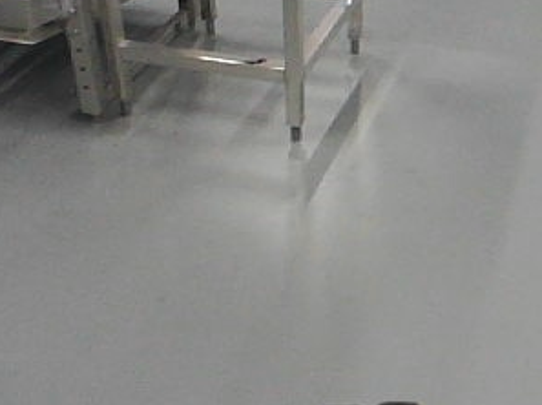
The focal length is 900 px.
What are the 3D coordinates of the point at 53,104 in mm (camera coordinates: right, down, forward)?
(-569, -256, 2493)

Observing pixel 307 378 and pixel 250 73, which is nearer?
pixel 307 378

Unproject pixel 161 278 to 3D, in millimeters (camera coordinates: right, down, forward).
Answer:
(-215, 152, 1819)

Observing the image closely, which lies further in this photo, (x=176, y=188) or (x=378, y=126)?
(x=378, y=126)

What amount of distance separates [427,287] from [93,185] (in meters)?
0.83

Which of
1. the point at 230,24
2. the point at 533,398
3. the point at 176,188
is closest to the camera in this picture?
the point at 533,398

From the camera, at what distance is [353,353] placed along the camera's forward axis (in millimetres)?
1596

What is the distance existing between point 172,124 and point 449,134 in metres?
0.71

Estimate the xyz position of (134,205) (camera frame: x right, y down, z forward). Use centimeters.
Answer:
(-30.1, 0.8, 205.4)

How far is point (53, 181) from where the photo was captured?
2152mm

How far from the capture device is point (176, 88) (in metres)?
2.56

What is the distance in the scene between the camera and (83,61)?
2.30 meters

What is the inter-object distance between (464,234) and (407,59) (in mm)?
933

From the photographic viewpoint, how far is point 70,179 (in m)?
2.16

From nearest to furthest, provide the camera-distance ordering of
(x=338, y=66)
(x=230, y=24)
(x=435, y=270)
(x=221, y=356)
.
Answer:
(x=221, y=356) → (x=435, y=270) → (x=338, y=66) → (x=230, y=24)

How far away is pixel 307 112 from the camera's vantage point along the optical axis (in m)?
2.41

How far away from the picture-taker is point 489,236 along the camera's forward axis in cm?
189.0

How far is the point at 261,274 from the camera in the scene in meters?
1.81

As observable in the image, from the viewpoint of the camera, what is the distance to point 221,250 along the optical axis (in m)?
1.89

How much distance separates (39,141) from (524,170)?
119.4 cm

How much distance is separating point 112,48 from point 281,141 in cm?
47.3

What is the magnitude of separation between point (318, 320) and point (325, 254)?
0.21 metres
